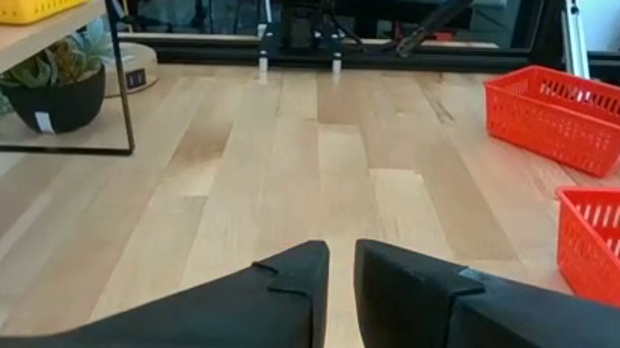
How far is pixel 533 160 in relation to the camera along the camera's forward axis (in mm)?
511

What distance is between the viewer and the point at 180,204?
412 mm

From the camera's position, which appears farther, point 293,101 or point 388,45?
point 388,45

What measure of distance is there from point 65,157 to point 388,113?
37.0 centimetres

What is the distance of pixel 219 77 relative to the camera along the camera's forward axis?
717mm

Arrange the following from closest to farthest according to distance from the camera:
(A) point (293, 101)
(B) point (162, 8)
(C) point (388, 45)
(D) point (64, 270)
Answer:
(D) point (64, 270), (A) point (293, 101), (C) point (388, 45), (B) point (162, 8)

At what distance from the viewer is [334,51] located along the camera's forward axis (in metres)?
0.75

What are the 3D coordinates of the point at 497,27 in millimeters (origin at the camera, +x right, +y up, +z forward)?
(383, 301, 1013)

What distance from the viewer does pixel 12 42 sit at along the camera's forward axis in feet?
0.90

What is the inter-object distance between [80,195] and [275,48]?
1.340 ft

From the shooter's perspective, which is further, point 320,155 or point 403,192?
point 320,155

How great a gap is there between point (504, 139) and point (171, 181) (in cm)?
36.0

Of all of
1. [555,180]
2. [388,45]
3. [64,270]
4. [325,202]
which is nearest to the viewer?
[64,270]

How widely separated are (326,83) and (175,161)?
1.002ft

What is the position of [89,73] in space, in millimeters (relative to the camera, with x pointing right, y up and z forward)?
(-234, 107, 512)

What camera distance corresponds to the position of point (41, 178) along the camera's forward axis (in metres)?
0.44

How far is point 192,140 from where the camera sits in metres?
0.52

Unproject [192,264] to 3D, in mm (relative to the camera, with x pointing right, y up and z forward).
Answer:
(-83, -64, 341)

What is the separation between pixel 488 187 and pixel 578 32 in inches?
15.62

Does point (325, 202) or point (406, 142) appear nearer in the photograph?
point (325, 202)

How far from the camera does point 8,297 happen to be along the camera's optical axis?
0.994 feet

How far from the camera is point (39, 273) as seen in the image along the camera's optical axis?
0.33 metres

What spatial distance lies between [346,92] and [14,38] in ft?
1.49
